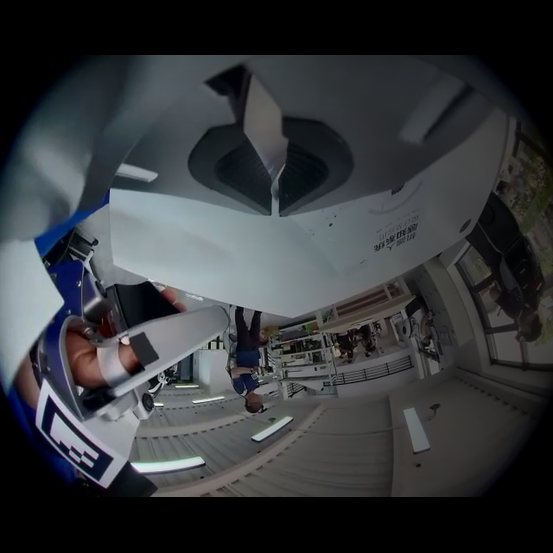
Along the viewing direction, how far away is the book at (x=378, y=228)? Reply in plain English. The depth at the book at (x=378, y=228) is 162 millimetres.
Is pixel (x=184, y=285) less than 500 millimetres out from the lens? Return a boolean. true
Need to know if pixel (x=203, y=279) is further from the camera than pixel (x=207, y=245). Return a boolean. true
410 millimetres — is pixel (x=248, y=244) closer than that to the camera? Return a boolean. true
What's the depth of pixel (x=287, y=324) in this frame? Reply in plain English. Seen from the camera, pixel (x=287, y=324) lies at a depth of 4419 millimetres.
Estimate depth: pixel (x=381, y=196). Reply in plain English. The estimated depth of pixel (x=381, y=196) from the camera is 118 millimetres.
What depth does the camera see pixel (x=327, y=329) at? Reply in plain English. From the viewpoint of this photo, pixel (x=327, y=329) is 1252 millimetres away.
